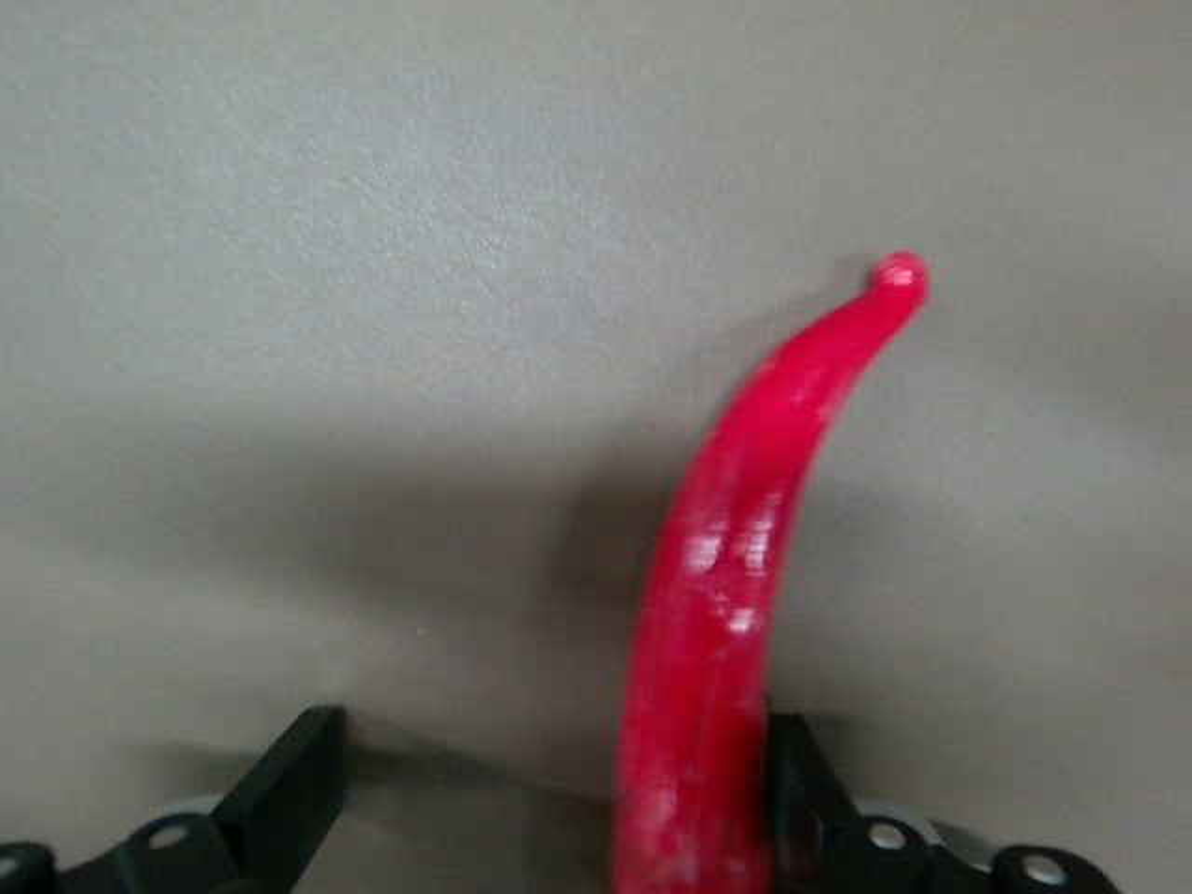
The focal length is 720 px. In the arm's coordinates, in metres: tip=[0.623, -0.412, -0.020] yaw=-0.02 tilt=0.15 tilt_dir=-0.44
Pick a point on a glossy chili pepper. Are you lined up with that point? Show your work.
Glossy chili pepper: pixel (690, 829)
Spot straight below the gripper: (556, 728)
Gap right in the picture ≈ 0.021 m
Gap up in the picture ≈ 0.000 m
Picture right, in the arm's axes = (cos(yaw), sin(yaw)) = (cos(-0.02), sin(-0.02)) = (1.000, -0.020)
Picture up, in the arm's axes = (-sin(yaw), cos(yaw)) = (0.020, 1.000)
Move = gap right · picture right + gap up · picture up = 0.021 · (1.000, -0.020) + 0.000 · (0.020, 1.000) = (0.021, 0.000) m
Target = tip + move = (0.623, -0.412) + (0.021, 0.000) = (0.644, -0.412) m
Distance to move = √(0.021² + 0.000²) = 0.021 m
Lined up (within 0.02 m)? 0.021 ≥ 0.02, so no
